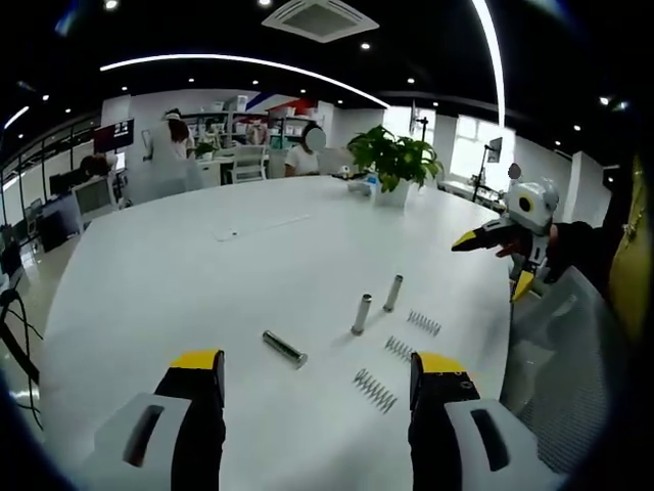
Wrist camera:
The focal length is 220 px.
1. Distance of the point at x=348, y=343 from the lens?
24.6 cm
2. Could you estimate how far the point at x=259, y=118 is from the camera?
466.2 cm
3. Using depth, how far is the point at x=259, y=118 from the point at x=348, y=343?
598.3 cm
4. Can you tell how far the point at x=305, y=163 is from the camera?
169.9 cm
5. Estimate the camera's range to the point at x=489, y=369.
19.5 cm
